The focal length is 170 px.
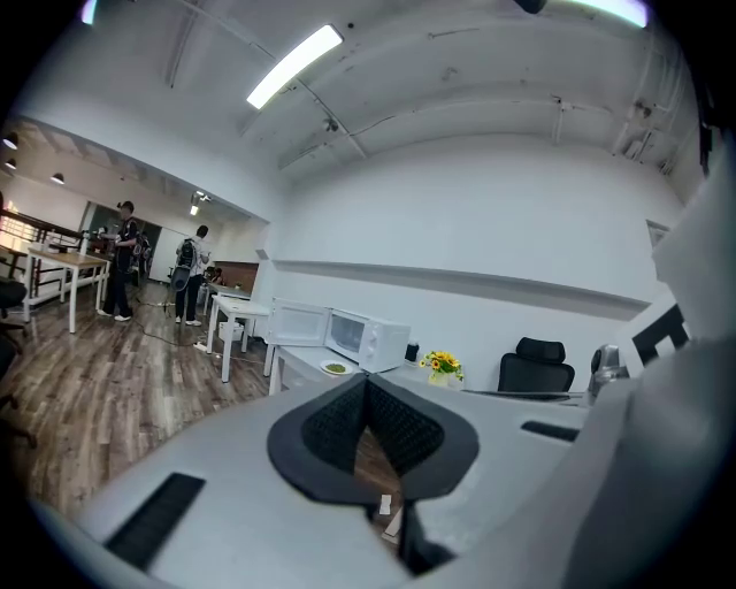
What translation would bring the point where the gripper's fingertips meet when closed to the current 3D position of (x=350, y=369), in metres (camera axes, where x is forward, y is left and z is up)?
(0.669, 0.089, -0.314)

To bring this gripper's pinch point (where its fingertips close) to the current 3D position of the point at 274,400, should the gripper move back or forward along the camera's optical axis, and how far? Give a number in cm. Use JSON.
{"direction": "back", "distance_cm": 3.8}

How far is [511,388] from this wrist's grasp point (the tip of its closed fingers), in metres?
1.406

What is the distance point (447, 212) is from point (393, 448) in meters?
1.725

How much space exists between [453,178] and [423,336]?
1.549 metres

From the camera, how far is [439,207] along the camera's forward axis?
57.65 inches

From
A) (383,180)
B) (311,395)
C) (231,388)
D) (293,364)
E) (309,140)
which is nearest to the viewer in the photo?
(311,395)

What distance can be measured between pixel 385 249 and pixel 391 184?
81.4 cm

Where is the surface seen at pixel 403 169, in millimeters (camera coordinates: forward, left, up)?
(1751, -413, 1421)

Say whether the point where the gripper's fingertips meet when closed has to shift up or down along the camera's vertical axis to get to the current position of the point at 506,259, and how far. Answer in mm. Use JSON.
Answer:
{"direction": "up", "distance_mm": 309}

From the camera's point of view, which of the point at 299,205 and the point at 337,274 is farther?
the point at 299,205

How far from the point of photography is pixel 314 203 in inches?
97.26

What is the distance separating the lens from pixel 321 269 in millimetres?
2304

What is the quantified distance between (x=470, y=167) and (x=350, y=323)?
187.0 centimetres

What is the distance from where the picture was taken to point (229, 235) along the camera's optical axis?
14.291 feet

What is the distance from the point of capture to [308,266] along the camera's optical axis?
245.4 cm

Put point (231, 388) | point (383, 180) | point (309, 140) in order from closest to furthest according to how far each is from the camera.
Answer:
point (231, 388) < point (383, 180) < point (309, 140)

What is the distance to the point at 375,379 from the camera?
10.0 centimetres

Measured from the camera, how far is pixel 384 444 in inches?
3.27

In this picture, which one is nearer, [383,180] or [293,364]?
[293,364]

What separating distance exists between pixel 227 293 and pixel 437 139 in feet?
13.151

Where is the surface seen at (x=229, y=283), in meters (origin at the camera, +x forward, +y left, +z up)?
(3.946, 3.689, 0.233)

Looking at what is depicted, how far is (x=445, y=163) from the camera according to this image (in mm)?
1494

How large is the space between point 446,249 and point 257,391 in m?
2.244

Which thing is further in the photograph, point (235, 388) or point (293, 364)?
point (235, 388)

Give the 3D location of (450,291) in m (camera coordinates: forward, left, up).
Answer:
(1.435, -0.723, 0.006)

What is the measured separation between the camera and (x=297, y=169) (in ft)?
8.697
